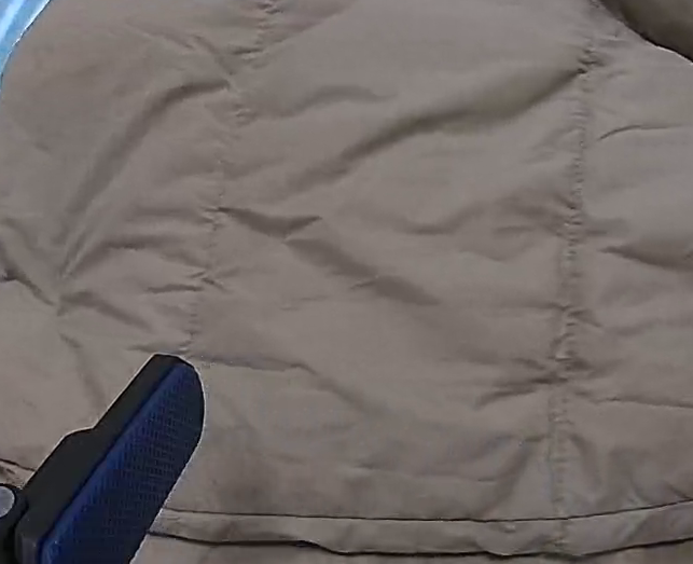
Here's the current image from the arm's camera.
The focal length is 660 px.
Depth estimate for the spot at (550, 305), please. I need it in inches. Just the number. 6.5
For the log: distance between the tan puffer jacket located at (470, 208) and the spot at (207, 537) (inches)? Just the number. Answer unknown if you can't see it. 4.5
